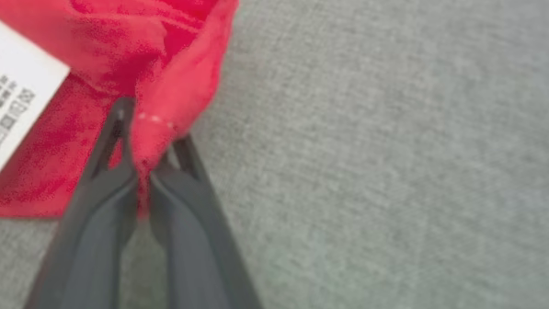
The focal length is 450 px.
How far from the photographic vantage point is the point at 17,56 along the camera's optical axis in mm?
81

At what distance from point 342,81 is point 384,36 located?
2.4cm

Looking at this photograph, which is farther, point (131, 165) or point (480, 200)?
point (480, 200)

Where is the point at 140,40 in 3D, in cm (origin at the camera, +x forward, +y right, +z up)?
(9.2, -2.8, 2.4)

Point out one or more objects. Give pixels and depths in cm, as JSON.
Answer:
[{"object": "red hem", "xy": [151, 127], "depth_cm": 8.4}]

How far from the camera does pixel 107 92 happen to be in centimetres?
9.9

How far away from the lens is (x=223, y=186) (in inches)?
4.09

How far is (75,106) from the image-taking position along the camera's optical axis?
0.10 m

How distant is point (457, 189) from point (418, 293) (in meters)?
0.03

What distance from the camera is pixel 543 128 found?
0.13 meters

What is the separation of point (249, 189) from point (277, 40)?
4.8cm

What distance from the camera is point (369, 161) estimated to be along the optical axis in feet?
0.38

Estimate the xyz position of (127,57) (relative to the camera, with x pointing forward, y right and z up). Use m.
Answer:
(0.093, -0.031, 0.021)

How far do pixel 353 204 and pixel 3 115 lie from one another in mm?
76

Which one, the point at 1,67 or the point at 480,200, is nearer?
the point at 1,67

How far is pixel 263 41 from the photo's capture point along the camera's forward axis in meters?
0.13

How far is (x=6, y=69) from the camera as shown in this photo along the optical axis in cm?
8.0
